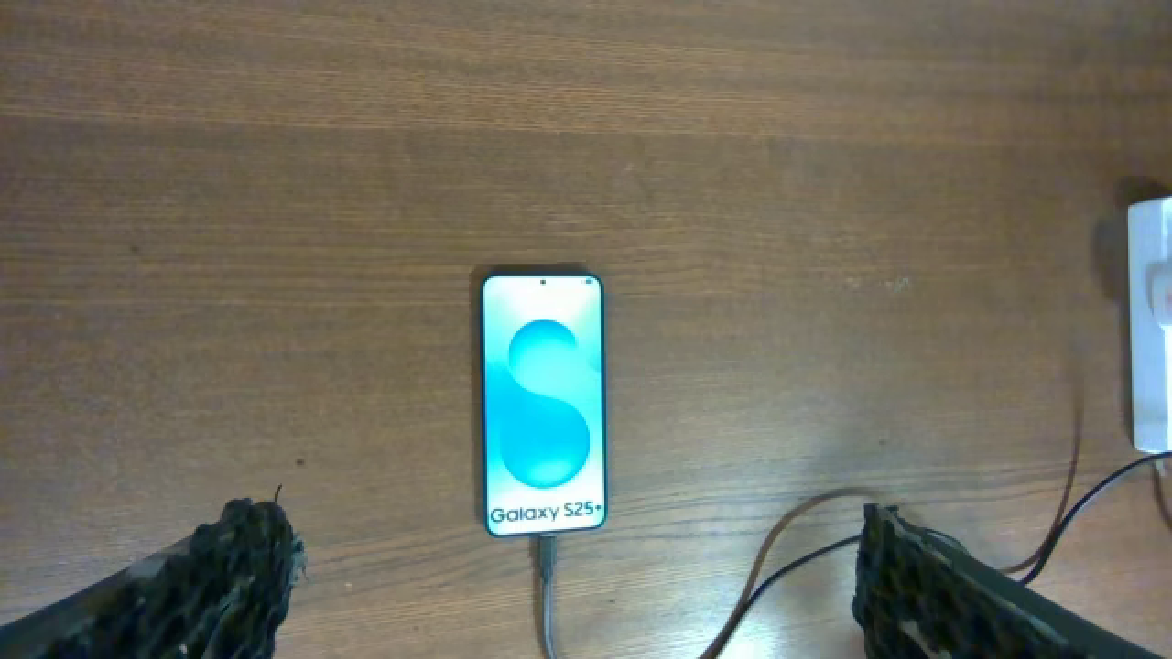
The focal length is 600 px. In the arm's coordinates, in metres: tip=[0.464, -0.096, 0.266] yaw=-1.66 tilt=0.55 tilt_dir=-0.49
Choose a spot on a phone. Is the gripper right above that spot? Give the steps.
Phone: at (542, 354)
Where the gripper would land: (479, 407)
Gap right in the picture ≈ 0.037 m
Gap up in the picture ≈ 0.032 m
Picture right, in the arm's axes = (cos(yaw), sin(yaw)) = (cos(-1.66), sin(-1.66)) = (-0.089, -0.996)
Picture up, in the arm's axes = (-sin(yaw), cos(yaw)) = (0.996, -0.089)
Move = gap right × picture right + gap up × picture up = 0.037 × (-0.089, -0.996) + 0.032 × (0.996, -0.089) = (0.029, -0.040) m
New position = tip + move = (0.464, -0.096) + (0.029, -0.040) = (0.493, -0.136) m
Distance to move = √(0.029² + (-0.040)²) = 0.049 m
Lined up (within 0.02 m)? 0.049 ≥ 0.02, so no
